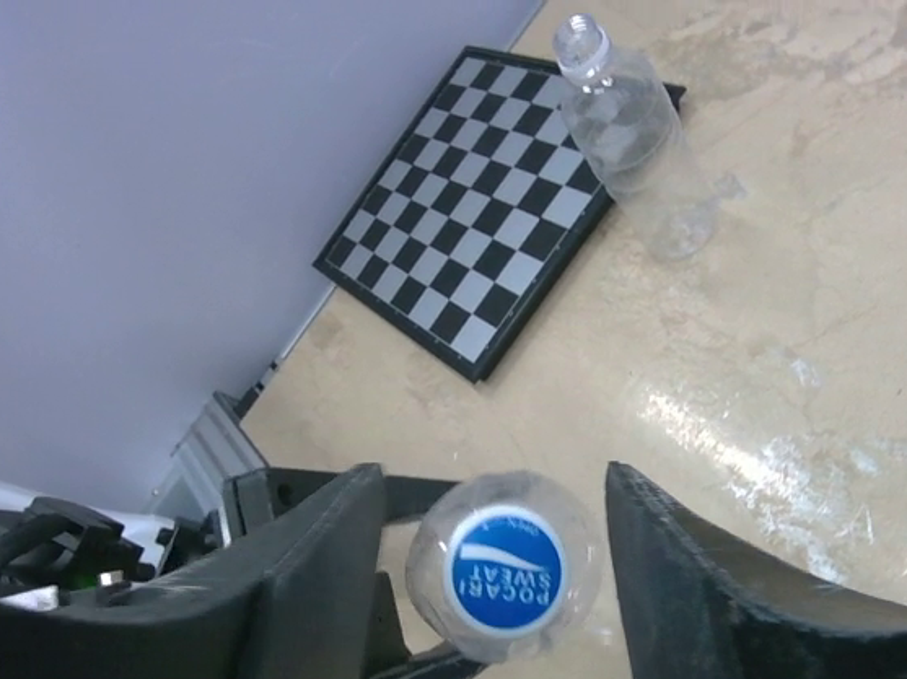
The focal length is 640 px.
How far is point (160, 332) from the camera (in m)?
0.688
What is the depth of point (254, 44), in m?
0.617
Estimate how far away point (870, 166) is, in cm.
45.9
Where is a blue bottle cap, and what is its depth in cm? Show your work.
Location: (507, 560)
Endpoints: (504, 505), (504, 637)
Span in pixels = 637 - 505 = 132 px
Actual span ≈ 2.8 cm
Distance = focal length · actual span / span in pixels = 640 · 2.8 / 132 = 13.6 cm
